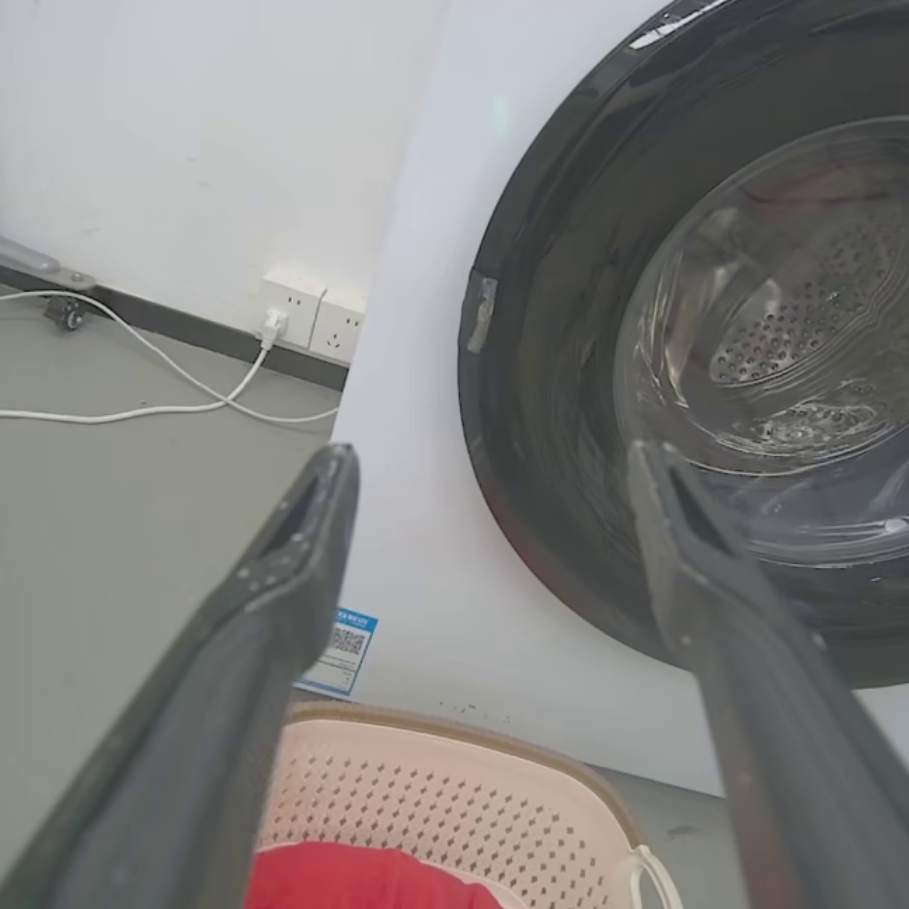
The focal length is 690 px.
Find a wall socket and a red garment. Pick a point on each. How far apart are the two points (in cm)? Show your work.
Wall socket: at (341, 305), depth ≈ 114.1 cm
Red garment: at (341, 894), depth ≈ 48.3 cm
Difference in the image plane ≈ 55.4 cm
Depth difference = 114.1 - 48.3 = 65.8 cm
Straight-line distance = √(difference in the image plane² + depth difference²) = √(55.4² + 65.8²) = 86.0 cm
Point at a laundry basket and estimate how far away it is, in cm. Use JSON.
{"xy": [404, 782], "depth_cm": 53.4}
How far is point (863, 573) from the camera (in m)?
0.495
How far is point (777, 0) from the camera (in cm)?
32.0
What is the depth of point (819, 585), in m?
0.498
